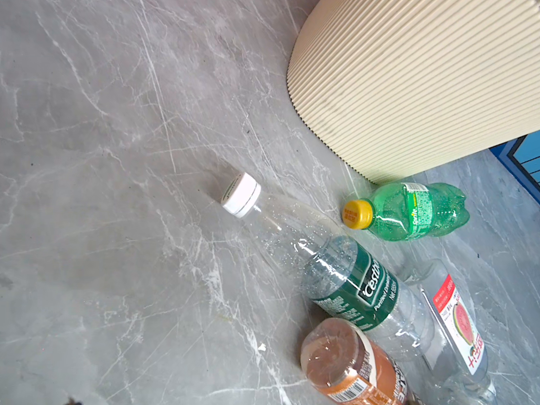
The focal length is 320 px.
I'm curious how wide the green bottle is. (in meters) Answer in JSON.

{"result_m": 0.06}

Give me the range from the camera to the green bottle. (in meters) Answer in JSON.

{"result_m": 0.35}

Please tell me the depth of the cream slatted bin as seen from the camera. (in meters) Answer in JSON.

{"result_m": 0.25}

